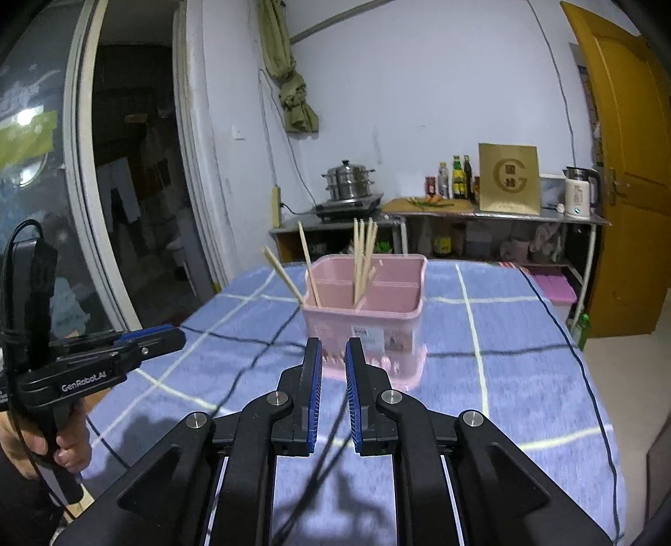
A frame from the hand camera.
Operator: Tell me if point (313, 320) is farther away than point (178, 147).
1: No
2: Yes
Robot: 1
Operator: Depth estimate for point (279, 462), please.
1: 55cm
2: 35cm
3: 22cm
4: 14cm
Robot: 3
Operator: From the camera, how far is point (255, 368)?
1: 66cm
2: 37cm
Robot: 2
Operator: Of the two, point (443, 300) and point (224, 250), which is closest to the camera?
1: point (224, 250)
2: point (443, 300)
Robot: 2
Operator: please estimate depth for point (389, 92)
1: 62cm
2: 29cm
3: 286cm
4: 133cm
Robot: 4
